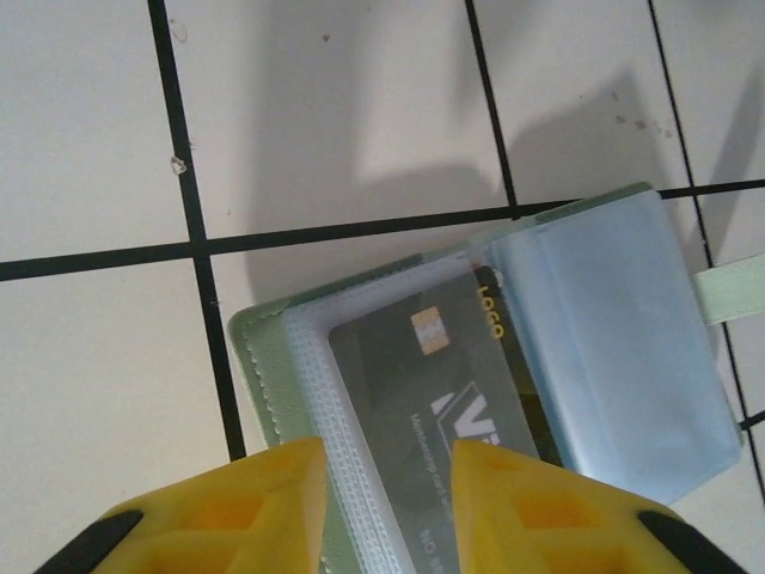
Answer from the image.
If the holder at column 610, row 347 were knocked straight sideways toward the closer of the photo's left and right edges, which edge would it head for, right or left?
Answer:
Right
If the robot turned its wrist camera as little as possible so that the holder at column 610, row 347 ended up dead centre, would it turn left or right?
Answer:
Right
